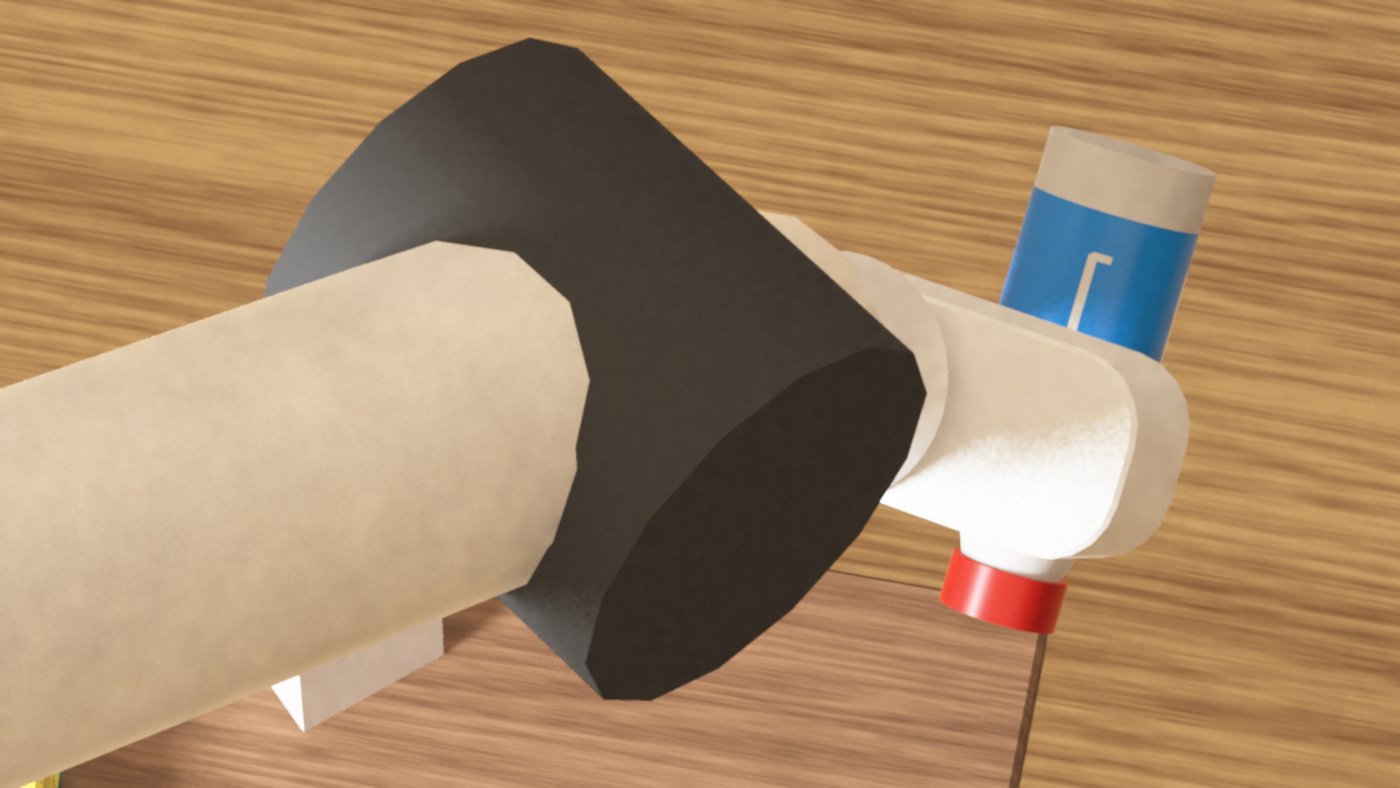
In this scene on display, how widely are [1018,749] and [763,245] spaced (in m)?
0.501

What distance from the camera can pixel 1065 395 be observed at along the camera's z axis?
56.51 inches

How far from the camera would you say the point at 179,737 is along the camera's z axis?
1801mm

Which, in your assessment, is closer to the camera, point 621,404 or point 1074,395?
point 621,404

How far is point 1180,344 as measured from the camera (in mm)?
2819

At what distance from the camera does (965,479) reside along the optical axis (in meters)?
1.446

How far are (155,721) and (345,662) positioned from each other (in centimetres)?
54.8

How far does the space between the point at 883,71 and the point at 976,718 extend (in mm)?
1115

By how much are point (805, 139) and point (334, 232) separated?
5.105ft

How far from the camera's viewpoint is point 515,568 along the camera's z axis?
4.272 feet

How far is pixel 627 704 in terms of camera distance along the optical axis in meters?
1.808

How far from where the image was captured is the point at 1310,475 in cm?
278.3

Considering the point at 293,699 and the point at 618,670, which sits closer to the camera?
the point at 618,670

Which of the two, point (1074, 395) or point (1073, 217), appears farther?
point (1073, 217)

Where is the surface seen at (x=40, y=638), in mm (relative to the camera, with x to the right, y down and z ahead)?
(-124, 46, 1194)

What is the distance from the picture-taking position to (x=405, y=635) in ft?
5.884

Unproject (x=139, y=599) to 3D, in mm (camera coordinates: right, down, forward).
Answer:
(-107, 39, 1212)

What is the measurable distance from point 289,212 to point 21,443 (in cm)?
164.3

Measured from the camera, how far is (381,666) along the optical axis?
179.9 centimetres

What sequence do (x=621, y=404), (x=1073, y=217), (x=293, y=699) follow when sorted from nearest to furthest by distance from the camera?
(x=621, y=404) < (x=1073, y=217) < (x=293, y=699)

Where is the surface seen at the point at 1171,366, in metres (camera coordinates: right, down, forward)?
(0.210, -0.012, 2.813)

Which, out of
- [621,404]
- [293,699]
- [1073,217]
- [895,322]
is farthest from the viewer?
[293,699]

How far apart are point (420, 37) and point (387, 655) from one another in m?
1.133
